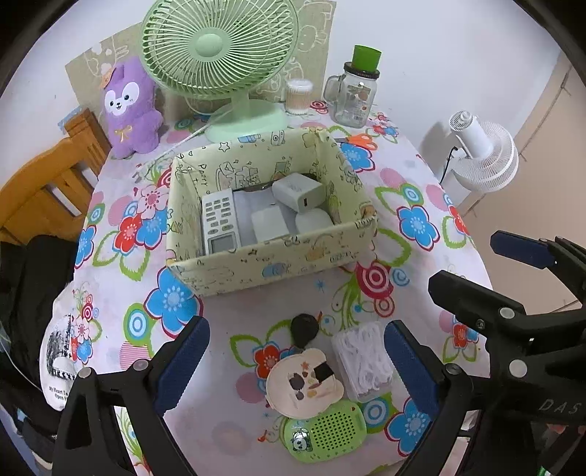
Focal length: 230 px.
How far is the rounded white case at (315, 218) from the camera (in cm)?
30.2
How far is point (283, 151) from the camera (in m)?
0.27
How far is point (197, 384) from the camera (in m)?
0.21
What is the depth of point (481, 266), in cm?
30.1
